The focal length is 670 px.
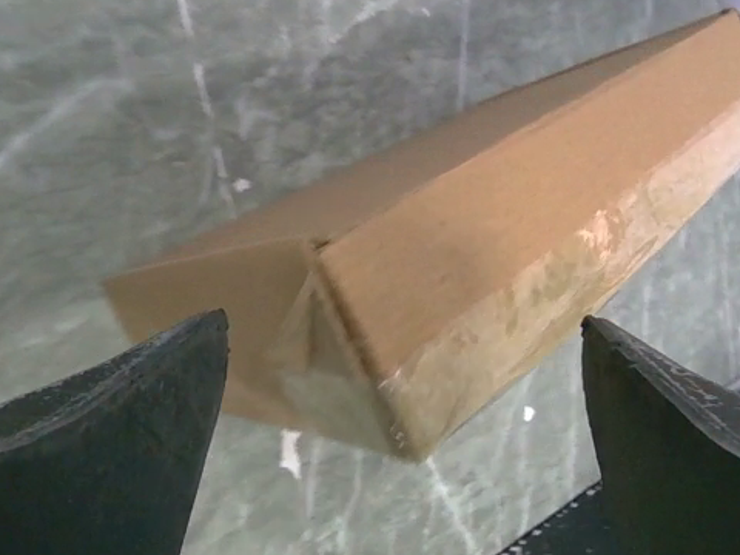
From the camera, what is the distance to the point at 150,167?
0.318m

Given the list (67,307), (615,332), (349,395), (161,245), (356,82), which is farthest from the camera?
(356,82)

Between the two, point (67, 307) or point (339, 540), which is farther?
point (339, 540)

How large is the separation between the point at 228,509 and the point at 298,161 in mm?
179

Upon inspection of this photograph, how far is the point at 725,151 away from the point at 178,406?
0.237 m

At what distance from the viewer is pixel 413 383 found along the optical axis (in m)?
0.164

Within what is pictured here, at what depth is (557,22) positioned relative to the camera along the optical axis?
49.7 cm

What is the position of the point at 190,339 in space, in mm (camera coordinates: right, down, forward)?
(-33, 12, 129)

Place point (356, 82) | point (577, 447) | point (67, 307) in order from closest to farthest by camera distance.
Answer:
1. point (67, 307)
2. point (356, 82)
3. point (577, 447)

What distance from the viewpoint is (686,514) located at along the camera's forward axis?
85 millimetres

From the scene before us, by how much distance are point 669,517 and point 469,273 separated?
0.312 ft

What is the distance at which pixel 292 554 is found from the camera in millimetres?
345

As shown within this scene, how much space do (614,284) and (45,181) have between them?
236 millimetres

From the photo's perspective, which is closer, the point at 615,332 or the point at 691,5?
the point at 615,332

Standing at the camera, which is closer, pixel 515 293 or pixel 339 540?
pixel 515 293

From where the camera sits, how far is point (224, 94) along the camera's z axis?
0.340 metres

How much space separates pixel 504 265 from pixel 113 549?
0.395 feet

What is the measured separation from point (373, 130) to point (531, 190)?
0.212 meters

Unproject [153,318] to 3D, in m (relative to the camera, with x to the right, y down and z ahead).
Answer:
(-0.084, 0.016, 0.270)

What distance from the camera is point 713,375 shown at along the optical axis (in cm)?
58.9

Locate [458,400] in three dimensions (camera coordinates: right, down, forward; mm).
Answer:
(23, 31, 171)

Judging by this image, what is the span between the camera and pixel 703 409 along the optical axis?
0.291ft

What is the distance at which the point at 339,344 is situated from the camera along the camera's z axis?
0.160 metres
